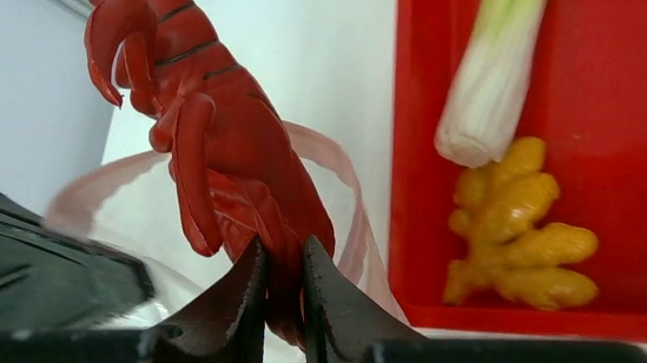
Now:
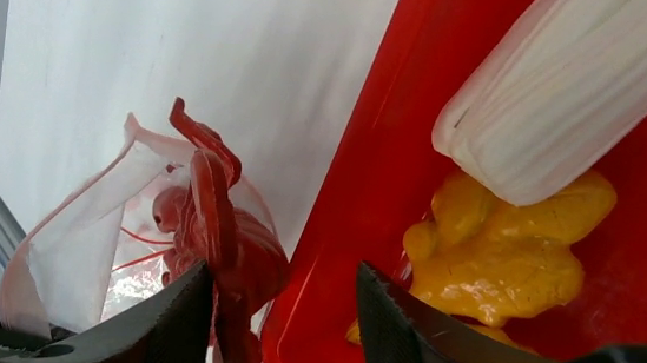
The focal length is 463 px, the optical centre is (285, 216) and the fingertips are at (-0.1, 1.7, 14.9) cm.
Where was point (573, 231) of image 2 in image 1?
[535, 163]
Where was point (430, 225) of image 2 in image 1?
[460, 208]
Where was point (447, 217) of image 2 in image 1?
[467, 195]
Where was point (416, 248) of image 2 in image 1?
[459, 223]
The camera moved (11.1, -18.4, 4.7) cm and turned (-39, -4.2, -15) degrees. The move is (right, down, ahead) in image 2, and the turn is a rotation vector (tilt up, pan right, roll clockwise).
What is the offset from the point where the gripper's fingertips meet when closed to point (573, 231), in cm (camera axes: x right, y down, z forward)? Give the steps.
Same point in image 1: (535, 163)
Lens distortion: small
Without the rotation = (535, 163) rotated by (39, 4.2, 15) degrees = (738, -144)
Disparity in y = -144 - 231 = -375 px
Pixels from centre = -144 - 216 = -360 px
Depth = (focal length * move down - pixels from centre * move ahead) / disparity = (463 * (-18.4) - (-360) * 4.7) / (-375) = (-8519.2 - (-1692)) / (-375) = -6827.2 / (-375) = 18.2 cm
Right of the camera: about 11.5 cm
Down from the camera: about 0.6 cm
Offset = (right, down, depth) - fingertips = (11.5, 0.6, 18.2) - (-0.1, 1.7, 14.9) = (11.6, -1.1, 3.3) cm
If I closed now, would that point be between the fingertips? no
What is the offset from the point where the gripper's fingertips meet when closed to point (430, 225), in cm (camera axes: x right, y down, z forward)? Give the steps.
Same point in image 1: (460, 208)
Lens distortion: small
Without the rotation = (460, 208) rotated by (39, 4.2, 15) degrees = (597, -99)
Disparity in y = -99 - 225 = -324 px
Pixels from centre = -99 - 216 = -315 px
Depth = (focal length * move down - pixels from centre * move ahead) / disparity = (463 * (-18.4) - (-315) * 4.7) / (-324) = (-8519.2 - (-1480.5)) / (-324) = -7038.7 / (-324) = 21.7 cm
Right of the camera = (x - centre x) * depth / focal length = (430 - 285) * 21.7 / 463 = 6.8 cm
Down from the camera = (y - centre y) * depth / focal length = (225 - 216) * 21.7 / 463 = 0.4 cm
Offset = (right, down, depth) - fingertips = (6.8, 0.4, 21.7) - (-0.1, 1.7, 14.9) = (6.9, -1.3, 6.8) cm
If I closed now, would that point be between the fingertips? no
